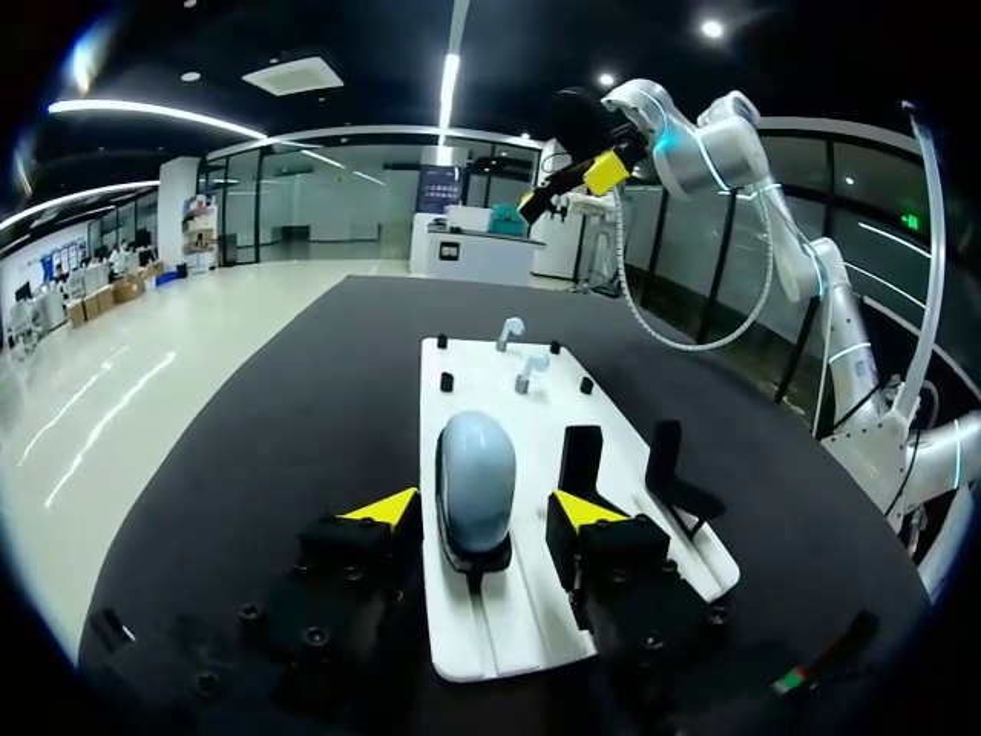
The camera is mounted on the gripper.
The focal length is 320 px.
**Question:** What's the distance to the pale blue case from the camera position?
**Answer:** 10 cm

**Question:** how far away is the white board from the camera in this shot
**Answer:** 9 cm

